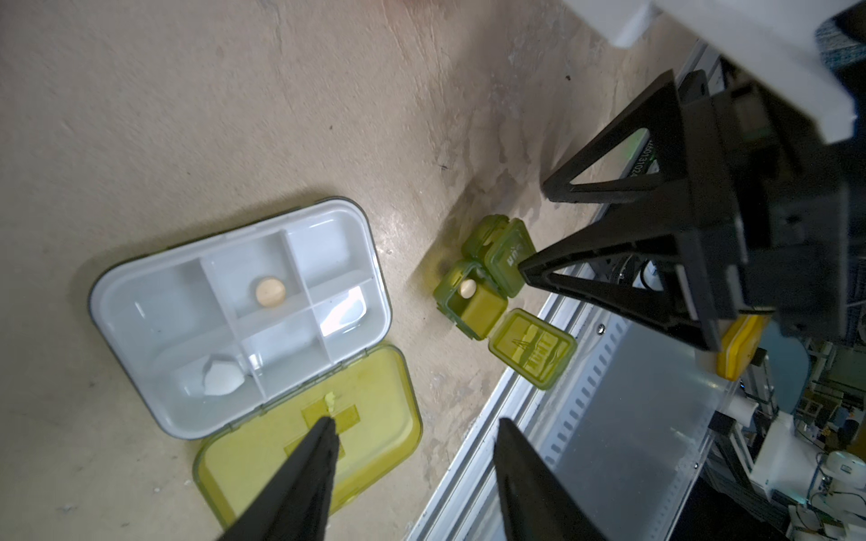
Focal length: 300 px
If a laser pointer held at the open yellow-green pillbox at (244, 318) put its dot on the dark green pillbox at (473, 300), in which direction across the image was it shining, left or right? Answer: right
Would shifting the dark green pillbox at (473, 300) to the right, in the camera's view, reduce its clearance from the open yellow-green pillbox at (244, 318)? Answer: no
